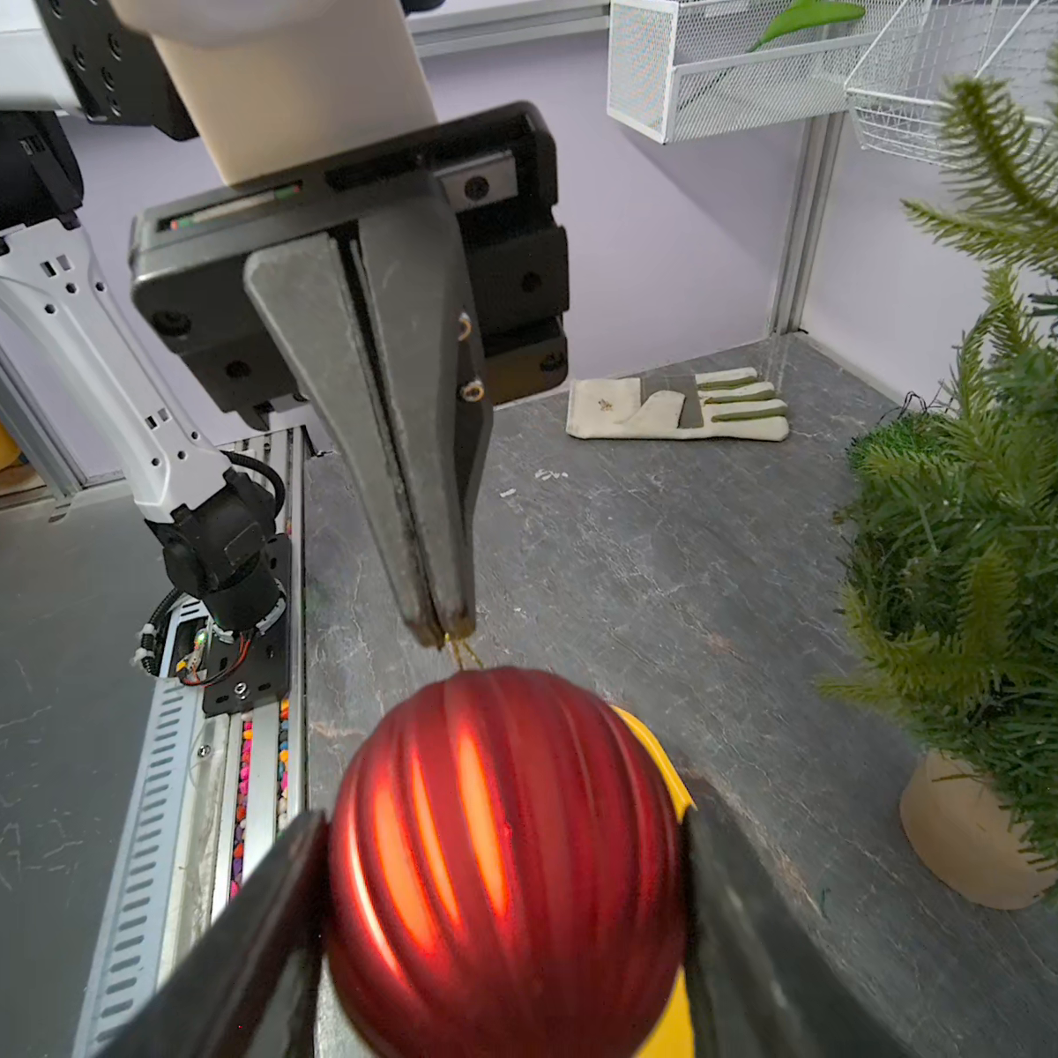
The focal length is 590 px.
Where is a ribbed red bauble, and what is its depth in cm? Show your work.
Pixel: (503, 824)
Endpoints: (330, 863), (679, 863)
Span in the image = 679 - 330 = 349 px
True span ≈ 4.6 cm
Depth = focal length × true span / span in the image = 590 × 4.6 / 349 = 7.8 cm
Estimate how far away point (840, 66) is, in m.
0.580
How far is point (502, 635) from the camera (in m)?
0.527
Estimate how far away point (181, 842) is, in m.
0.428
